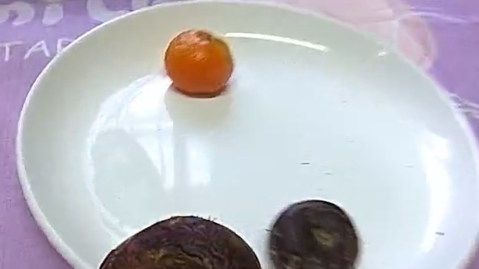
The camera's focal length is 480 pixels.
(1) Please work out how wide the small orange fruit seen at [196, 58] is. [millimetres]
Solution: About 42 mm across.
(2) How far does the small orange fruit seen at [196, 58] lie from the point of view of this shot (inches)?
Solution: Depth: 11.1 in.
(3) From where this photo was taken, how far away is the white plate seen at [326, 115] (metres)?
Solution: I'd say 0.292 m.
